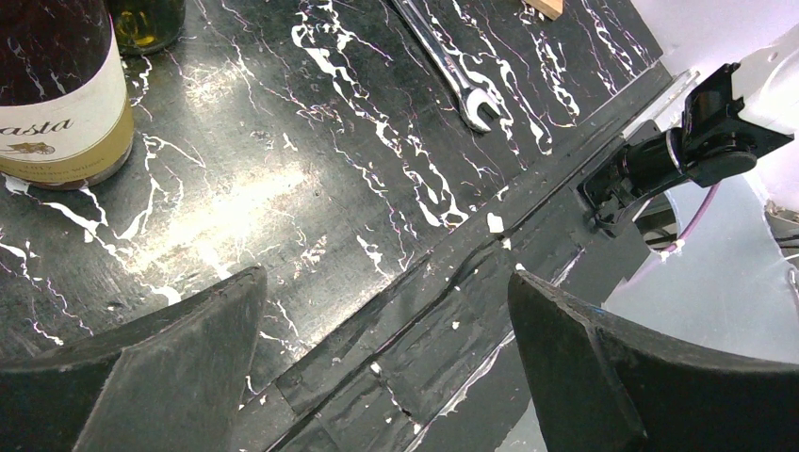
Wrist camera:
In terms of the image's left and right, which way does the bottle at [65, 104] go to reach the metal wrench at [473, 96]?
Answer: Right.
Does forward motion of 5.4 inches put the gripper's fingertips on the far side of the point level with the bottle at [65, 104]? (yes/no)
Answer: Yes.
